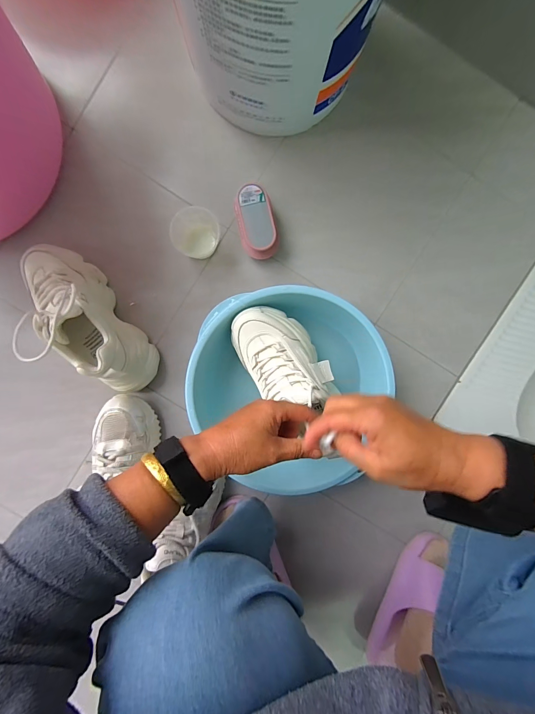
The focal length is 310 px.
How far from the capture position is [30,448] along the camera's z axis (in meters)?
0.52

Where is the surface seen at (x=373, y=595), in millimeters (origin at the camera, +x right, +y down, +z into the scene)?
(193, 435, 575)

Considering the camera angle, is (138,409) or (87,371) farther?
(138,409)

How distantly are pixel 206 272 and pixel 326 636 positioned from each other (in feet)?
2.22

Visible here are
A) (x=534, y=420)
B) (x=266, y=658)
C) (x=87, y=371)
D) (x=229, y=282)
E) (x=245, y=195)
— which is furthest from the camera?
(x=534, y=420)

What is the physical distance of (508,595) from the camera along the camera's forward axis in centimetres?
33.8

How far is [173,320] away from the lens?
21.02 inches

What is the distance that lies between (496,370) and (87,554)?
634 mm

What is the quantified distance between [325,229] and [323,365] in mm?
254

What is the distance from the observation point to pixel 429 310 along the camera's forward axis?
548 mm

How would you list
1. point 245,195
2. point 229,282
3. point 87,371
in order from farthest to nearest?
point 229,282 > point 245,195 > point 87,371

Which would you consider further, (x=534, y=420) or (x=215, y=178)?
(x=534, y=420)

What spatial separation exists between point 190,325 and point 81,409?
23.7 centimetres

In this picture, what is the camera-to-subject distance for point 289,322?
18.53 inches

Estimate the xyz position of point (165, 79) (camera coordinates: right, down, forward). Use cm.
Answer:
(-17.4, -47.2, 53.5)

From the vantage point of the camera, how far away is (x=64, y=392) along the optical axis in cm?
53.6

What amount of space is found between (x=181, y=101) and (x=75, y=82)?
178 millimetres

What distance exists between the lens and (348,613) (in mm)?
572

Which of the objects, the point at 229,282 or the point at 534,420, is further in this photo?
the point at 534,420

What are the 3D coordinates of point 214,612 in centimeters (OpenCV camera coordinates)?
(-3.7, 18.1, 22.3)

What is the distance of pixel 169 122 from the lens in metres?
0.54

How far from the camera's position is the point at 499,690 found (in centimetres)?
29.9

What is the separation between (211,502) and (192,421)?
142 mm
